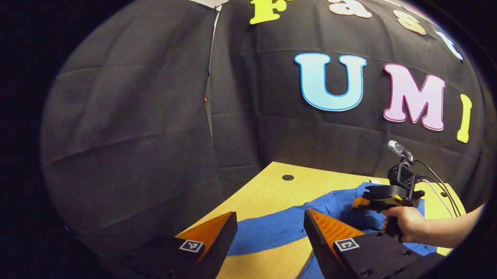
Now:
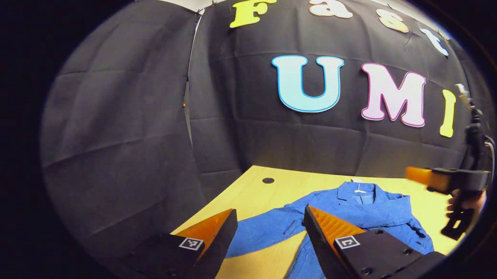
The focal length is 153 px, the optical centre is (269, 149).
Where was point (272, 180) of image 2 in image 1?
[292, 177]
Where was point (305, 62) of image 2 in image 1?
[328, 61]
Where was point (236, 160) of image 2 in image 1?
[256, 156]
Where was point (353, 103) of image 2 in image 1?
[376, 103]
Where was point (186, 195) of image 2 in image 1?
[204, 189]
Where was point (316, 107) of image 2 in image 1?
[338, 106]
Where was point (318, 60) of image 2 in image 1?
[341, 58]
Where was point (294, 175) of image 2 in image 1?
[313, 173]
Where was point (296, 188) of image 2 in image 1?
[315, 187]
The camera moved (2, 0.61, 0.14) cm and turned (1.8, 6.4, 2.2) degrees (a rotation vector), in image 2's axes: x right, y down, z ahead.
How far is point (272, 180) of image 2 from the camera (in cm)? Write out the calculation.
Match in image 1: (292, 177)
Lens distortion: small
With the camera's turn undone = (292, 177) rotated by (-1.8, -6.4, -2.2) degrees = (276, 181)
Parallax in x = 276 - 272 = 4 px, too small to triangulate
Depth ~ 67.2 cm
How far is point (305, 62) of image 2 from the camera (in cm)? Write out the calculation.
Match in image 1: (328, 61)
Lens distortion: too large to triangulate
Depth ~ 54.5 cm
